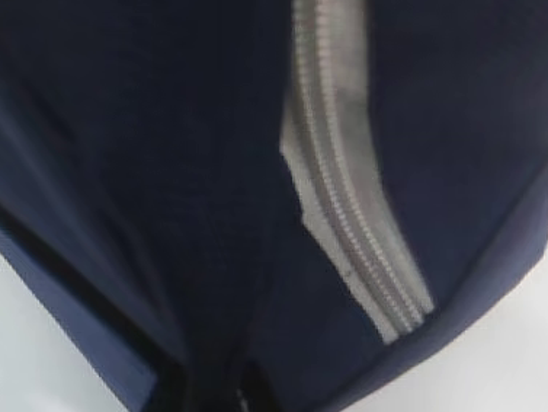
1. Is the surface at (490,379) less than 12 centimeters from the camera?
No
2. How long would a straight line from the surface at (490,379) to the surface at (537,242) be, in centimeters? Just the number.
5.4
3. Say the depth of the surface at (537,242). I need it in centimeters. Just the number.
27.8
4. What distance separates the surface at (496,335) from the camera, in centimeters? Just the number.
27.0
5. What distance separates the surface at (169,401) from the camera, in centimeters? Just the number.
9.8
